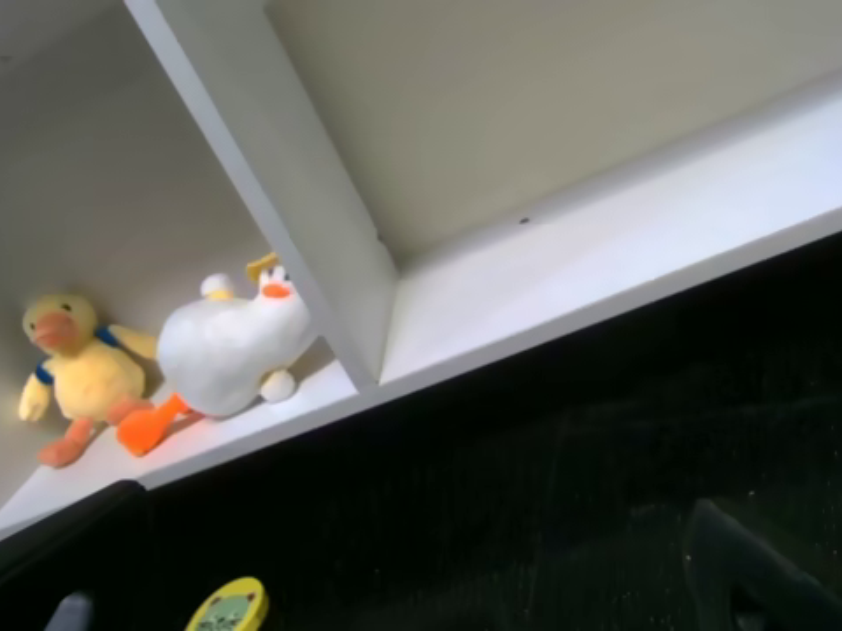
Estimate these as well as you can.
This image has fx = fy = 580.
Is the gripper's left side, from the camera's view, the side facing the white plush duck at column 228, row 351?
yes
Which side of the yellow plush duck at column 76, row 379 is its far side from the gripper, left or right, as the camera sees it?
left
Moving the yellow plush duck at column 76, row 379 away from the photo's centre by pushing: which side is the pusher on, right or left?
right
